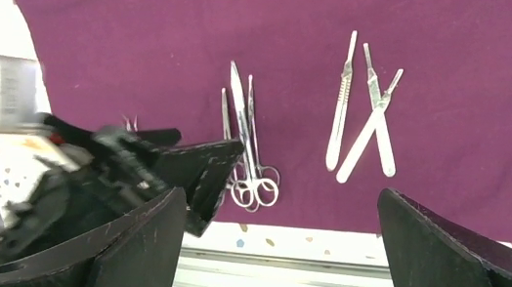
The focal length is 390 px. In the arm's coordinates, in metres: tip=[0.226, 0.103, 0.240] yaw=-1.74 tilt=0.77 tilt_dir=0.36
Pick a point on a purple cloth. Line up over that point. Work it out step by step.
Purple cloth: at (142, 11)
Spot straight below the gripper: (396, 117)
Offset right in the picture ≈ -0.290 m
Offset up in the picture ≈ 0.108 m
Picture right, in the arm's axes = (cos(yaw), sin(yaw)) = (cos(-1.74), sin(-1.74)) = (-0.168, -0.986)
Picture up, in the arm's axes = (-sin(yaw), cos(yaw)) = (0.986, -0.168)
Move = offset right × picture right + offset up × picture up = -0.290 × (-0.168, -0.986) + 0.108 × (0.986, -0.168) = (0.155, 0.268) m
Target = tip + move = (0.226, 0.103) + (0.155, 0.268) = (0.381, 0.371) m
Length of the move = √(0.155² + 0.268²) = 0.310 m
Lined up to begin with (within 0.02 m)? 0.310 ≥ 0.02, so no
